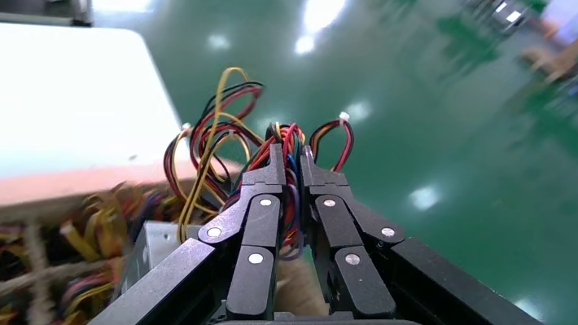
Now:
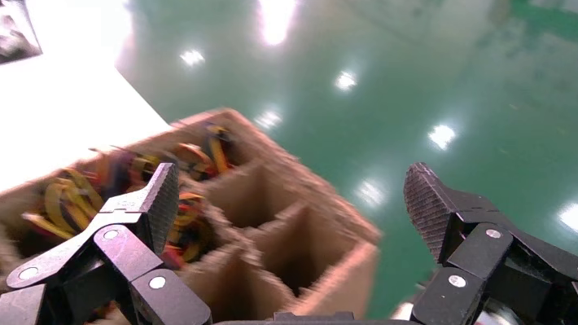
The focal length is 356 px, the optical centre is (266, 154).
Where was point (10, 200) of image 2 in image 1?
[55, 206]
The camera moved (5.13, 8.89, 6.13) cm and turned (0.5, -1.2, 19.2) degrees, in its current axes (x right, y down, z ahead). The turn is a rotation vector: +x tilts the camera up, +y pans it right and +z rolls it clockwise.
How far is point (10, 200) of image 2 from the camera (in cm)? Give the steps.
In image 1: (55, 206)
Lens distortion: small
With the camera's turn undone = (55, 206) rotated by (-0.5, 1.2, -19.2) degrees = (93, 273)
Shift in x = 93 - 10 = 83 px
Pixels from centre = 93 - 266 = -173 px
Depth = (focal length · move right - pixels from centre · move ahead) / shift = (356 · 5.13 - (-173) · 6.13) / 83 = (1826.28 - (-1060.49)) / 83 = 2886.77 / 83 = 34.8 cm
